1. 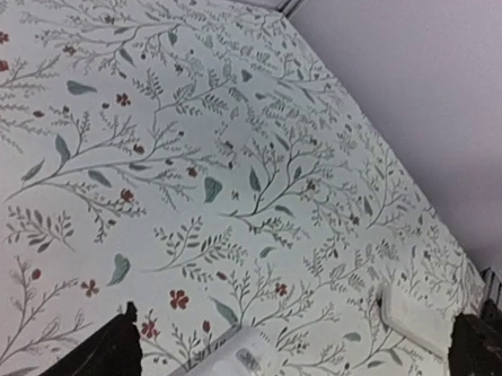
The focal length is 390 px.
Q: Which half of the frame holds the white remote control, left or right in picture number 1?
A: Right.
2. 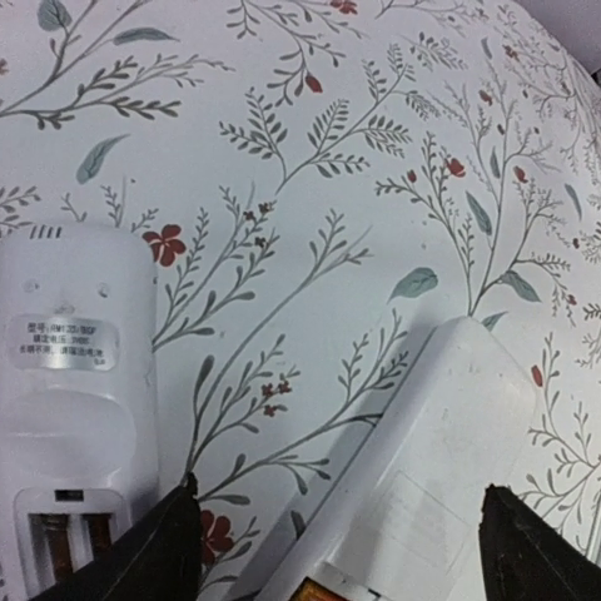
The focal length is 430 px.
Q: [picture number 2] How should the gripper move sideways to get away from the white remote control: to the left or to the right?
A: Right.
